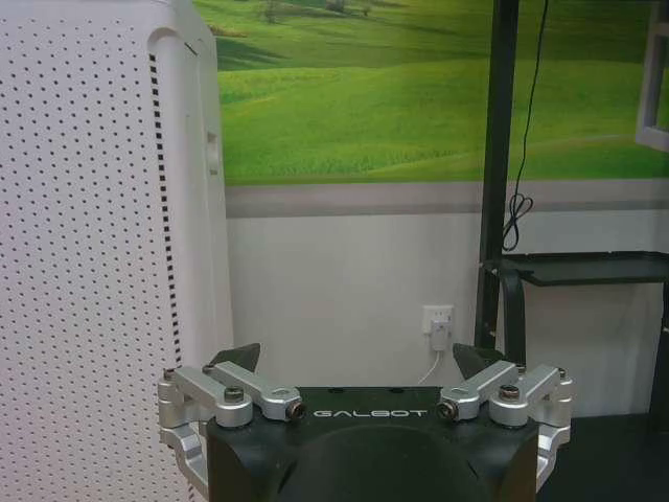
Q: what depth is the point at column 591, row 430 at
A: around 44.6 inches
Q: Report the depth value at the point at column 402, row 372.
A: around 46.2 inches
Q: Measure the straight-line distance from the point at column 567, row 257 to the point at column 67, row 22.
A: around 43.4 inches
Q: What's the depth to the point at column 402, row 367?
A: around 46.1 inches
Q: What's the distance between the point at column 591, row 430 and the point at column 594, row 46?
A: around 40.0 inches
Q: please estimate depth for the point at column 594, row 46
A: around 40.0 inches
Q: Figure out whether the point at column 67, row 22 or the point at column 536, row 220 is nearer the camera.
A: the point at column 67, row 22
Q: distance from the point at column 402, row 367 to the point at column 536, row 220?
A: around 21.5 inches
